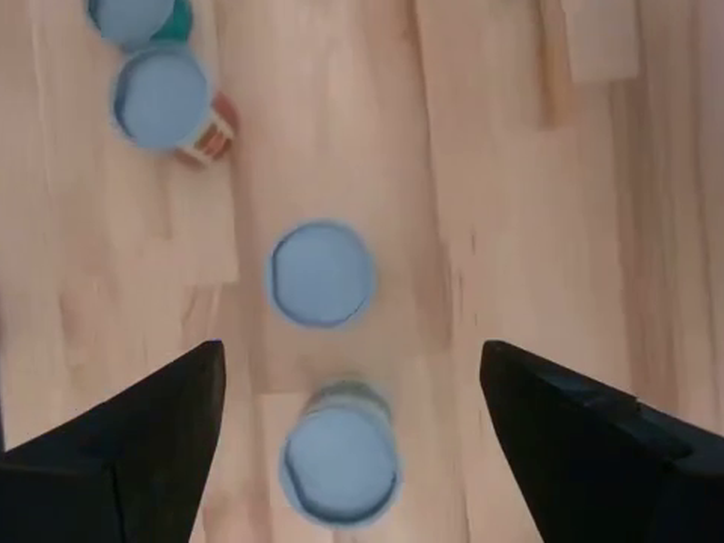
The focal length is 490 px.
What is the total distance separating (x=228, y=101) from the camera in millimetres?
324

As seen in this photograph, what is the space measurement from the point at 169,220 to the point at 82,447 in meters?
0.302

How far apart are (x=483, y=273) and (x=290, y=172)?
0.147 meters

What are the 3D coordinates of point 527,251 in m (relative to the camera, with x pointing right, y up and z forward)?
(0.108, 0.013, 0.333)

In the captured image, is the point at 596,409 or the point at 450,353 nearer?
the point at 596,409

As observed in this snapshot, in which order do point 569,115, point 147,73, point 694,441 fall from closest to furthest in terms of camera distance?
point 694,441 → point 147,73 → point 569,115

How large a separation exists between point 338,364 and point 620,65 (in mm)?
268

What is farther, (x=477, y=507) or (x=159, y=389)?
(x=477, y=507)

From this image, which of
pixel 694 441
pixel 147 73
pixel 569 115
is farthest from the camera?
pixel 569 115

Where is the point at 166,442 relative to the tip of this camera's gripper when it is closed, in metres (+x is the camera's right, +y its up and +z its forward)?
(-0.028, -0.006, -0.040)

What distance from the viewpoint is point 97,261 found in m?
0.337

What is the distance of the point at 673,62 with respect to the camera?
0.330 meters

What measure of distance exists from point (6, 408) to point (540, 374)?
0.399 meters

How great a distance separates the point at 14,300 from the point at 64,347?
0.172ft

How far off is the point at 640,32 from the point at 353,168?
20.1 centimetres

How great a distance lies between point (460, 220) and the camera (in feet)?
1.093

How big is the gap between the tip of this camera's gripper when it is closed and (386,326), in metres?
0.227

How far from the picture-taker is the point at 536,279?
0.334 m

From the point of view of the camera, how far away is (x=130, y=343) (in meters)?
0.338

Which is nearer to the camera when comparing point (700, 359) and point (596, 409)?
point (596, 409)

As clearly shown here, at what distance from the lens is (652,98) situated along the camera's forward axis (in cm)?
33.0

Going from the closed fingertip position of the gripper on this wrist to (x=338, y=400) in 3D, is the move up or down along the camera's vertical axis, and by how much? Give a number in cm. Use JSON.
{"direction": "down", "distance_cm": 5.4}

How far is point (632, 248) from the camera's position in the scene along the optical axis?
332mm

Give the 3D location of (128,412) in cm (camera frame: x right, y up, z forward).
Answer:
(-3.3, -2.0, 6.7)

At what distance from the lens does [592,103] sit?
1.085ft

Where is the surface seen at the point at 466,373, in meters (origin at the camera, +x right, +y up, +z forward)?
(0.069, -0.068, 0.336)

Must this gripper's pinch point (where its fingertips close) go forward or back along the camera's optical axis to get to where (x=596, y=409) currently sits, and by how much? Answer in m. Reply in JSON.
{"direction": "back", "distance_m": 0.034}
